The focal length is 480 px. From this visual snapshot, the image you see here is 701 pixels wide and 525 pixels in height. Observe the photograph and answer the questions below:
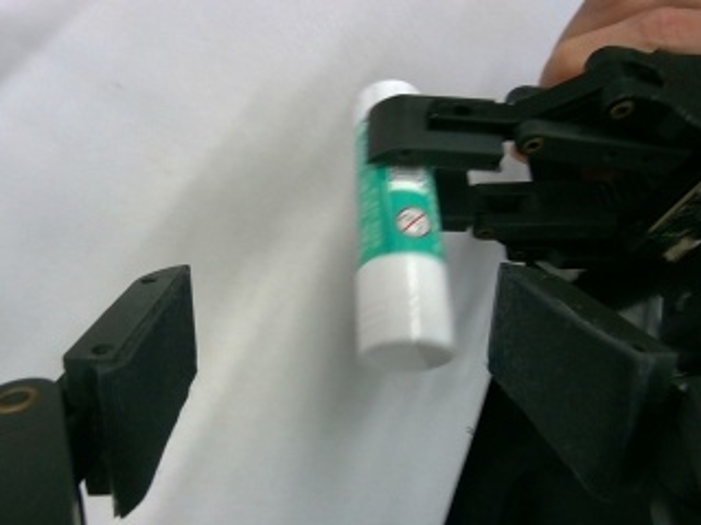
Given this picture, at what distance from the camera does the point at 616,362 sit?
7.2cm

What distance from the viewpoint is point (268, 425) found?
0.635 ft

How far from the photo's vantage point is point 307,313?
216mm

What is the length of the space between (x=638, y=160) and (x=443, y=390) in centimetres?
13.9

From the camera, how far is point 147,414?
0.077m

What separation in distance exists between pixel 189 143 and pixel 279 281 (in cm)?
7.8

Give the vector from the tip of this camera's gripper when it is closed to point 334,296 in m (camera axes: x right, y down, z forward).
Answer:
(-0.007, 0.008, 0.110)

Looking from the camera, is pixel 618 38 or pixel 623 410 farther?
pixel 618 38

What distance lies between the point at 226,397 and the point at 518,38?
0.310 m

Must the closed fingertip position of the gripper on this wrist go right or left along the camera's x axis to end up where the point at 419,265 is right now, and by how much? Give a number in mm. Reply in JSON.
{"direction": "right", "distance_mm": 21}

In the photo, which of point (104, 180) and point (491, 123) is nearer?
point (491, 123)

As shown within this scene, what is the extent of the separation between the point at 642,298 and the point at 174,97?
0.215 metres

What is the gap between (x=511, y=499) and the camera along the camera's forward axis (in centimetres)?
22.6

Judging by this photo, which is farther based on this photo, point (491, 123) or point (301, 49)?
point (301, 49)

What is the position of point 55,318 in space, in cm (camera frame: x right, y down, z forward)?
(-11.4, 2.2, 17.3)

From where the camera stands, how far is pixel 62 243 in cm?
18.2

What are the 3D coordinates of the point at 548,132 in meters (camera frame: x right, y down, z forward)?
(0.049, -0.032, 0.122)

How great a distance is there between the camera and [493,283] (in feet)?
0.871

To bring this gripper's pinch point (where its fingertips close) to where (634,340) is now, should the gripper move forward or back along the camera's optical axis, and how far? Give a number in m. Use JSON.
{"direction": "back", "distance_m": 0.042}

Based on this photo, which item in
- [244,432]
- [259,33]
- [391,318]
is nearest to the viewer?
[391,318]

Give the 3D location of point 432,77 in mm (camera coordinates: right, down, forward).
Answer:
(49, -113, 296)

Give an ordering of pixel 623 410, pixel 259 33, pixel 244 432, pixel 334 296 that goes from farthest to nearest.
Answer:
1. pixel 259 33
2. pixel 334 296
3. pixel 244 432
4. pixel 623 410

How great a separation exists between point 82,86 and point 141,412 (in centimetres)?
19.1

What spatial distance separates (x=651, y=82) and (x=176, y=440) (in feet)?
0.616

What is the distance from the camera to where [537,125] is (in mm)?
126

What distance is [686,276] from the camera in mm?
161

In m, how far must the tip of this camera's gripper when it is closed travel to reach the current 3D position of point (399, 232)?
0.037
